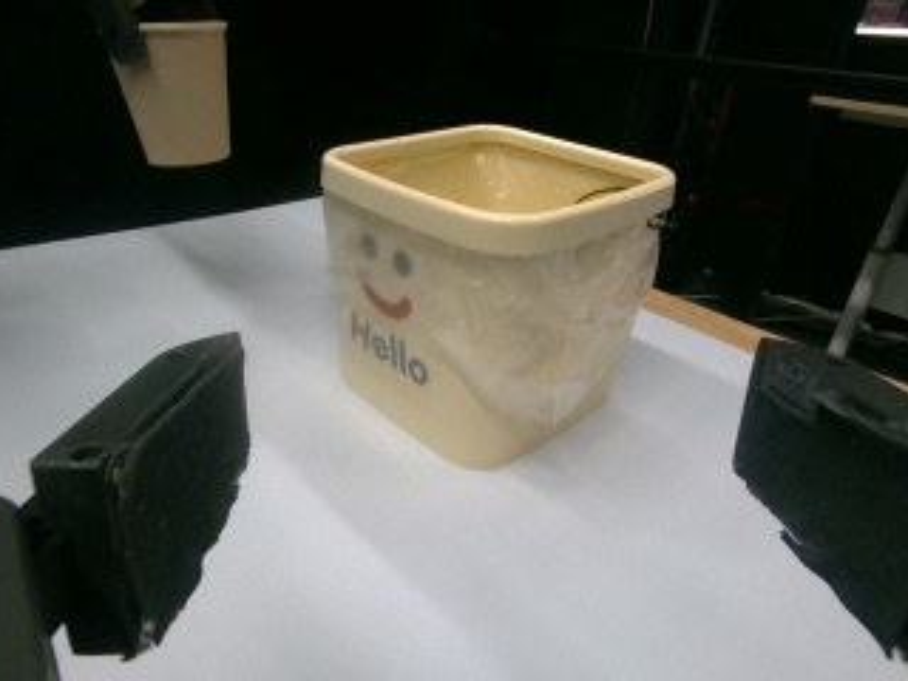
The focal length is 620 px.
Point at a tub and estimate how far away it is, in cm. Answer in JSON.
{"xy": [489, 285], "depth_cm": 28.4}
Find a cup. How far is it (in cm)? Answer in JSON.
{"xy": [180, 95], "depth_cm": 37.1}
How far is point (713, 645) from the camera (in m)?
0.255
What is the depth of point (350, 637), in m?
0.249
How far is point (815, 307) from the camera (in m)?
1.812
